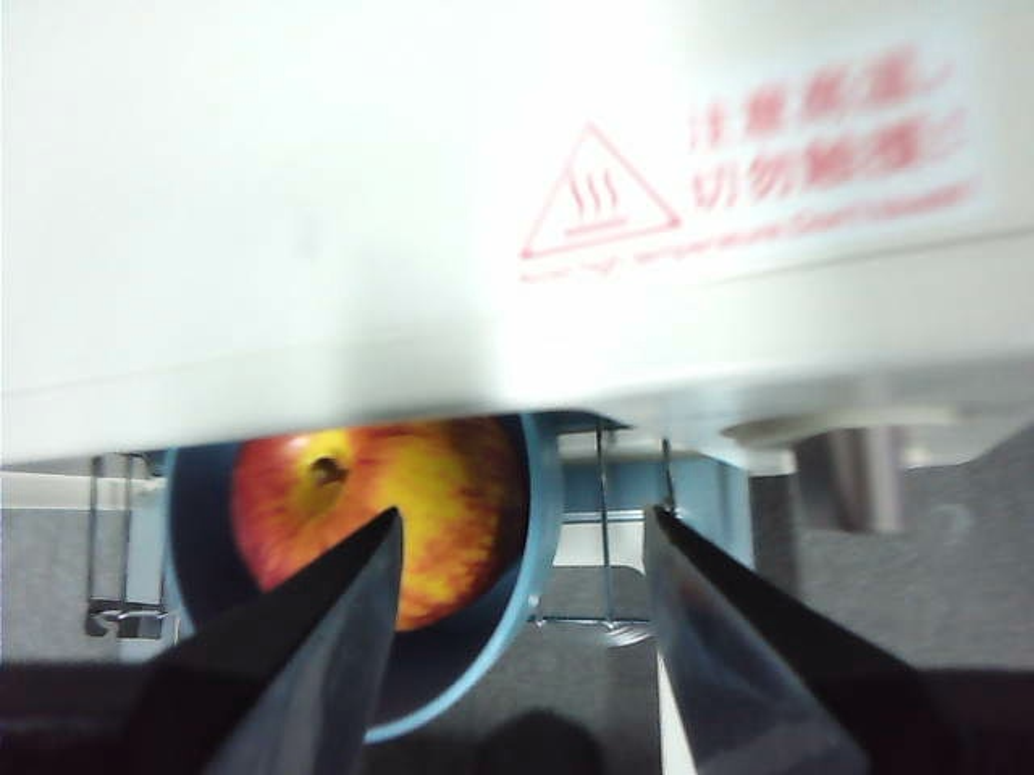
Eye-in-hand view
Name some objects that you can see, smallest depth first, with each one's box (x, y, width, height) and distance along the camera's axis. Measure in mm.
1. white appliance: [3, 0, 1031, 496]; 78 mm
2. red yellow apple: [231, 418, 296, 212]; 170 mm
3. blue bowl: [166, 415, 396, 328]; 184 mm
4. metal wire rack: [530, 418, 145, 226]; 286 mm

